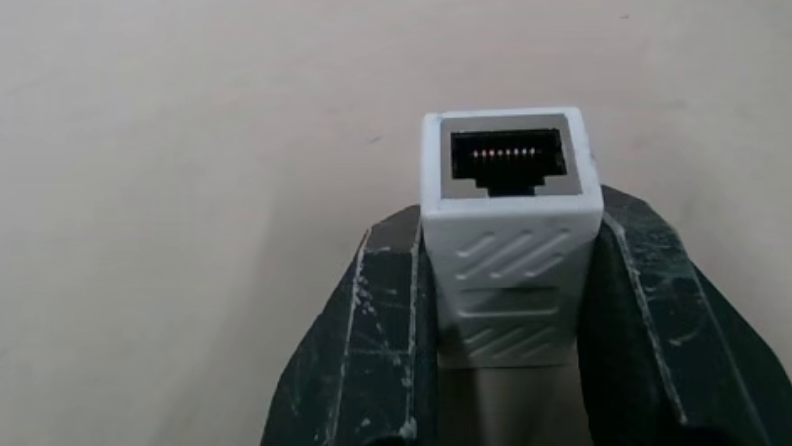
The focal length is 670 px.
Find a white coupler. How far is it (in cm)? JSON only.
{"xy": [512, 228], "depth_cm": 7.7}
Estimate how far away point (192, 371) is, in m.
0.096
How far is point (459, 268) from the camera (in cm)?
8.1
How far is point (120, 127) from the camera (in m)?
0.135
